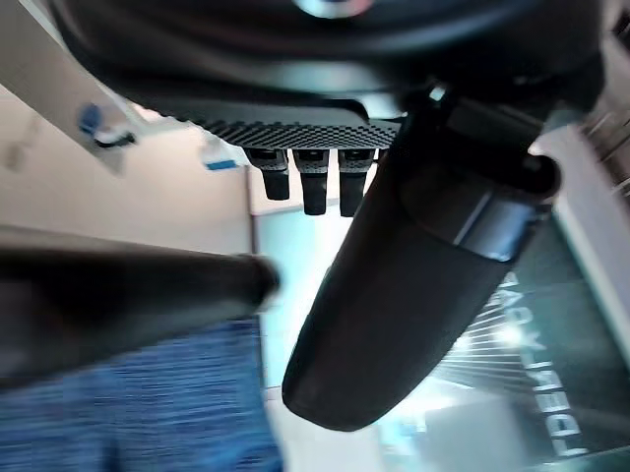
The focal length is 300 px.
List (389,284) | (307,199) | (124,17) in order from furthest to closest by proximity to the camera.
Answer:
(307,199) > (389,284) > (124,17)

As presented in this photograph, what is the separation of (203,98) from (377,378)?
0.228 feet

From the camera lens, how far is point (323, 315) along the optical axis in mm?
72

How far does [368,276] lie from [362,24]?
43mm

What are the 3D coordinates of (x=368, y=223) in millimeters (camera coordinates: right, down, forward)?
(8, -5, 62)

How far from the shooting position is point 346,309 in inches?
2.64

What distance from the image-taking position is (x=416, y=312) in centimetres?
6.3

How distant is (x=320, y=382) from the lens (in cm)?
7.5

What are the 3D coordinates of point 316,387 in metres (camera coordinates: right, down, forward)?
(-0.003, 0.036, 0.076)

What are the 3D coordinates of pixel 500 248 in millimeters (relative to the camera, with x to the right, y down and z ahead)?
(32, 0, 55)

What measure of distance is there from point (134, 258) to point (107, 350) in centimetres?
2.1

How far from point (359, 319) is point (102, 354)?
0.055 meters

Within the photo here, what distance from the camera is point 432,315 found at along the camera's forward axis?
6.3cm

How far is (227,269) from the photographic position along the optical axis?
0.102 meters

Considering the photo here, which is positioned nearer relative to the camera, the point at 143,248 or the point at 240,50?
the point at 240,50

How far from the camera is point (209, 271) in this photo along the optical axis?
0.093 m

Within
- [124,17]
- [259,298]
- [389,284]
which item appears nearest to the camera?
[124,17]

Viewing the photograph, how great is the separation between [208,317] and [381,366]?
54 mm

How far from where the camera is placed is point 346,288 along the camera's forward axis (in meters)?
0.066

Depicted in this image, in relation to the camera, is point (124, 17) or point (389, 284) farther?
point (389, 284)

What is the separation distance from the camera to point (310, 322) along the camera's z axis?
0.254ft

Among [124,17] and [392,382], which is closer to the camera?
[124,17]
